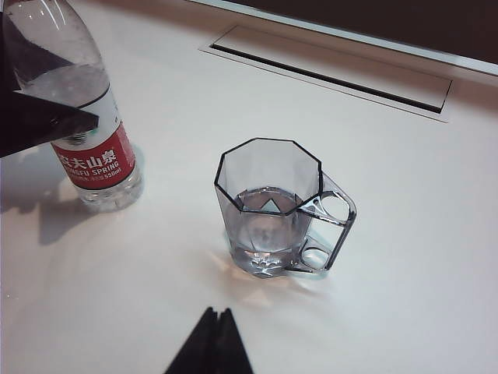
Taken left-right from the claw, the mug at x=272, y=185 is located 2 cm to the right.
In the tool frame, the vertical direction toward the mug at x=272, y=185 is down.
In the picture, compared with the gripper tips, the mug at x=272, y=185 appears higher.
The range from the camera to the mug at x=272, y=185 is 31 cm.
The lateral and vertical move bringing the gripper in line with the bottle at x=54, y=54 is 13 cm to the left and 3 cm up.
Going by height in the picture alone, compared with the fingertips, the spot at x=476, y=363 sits lower.
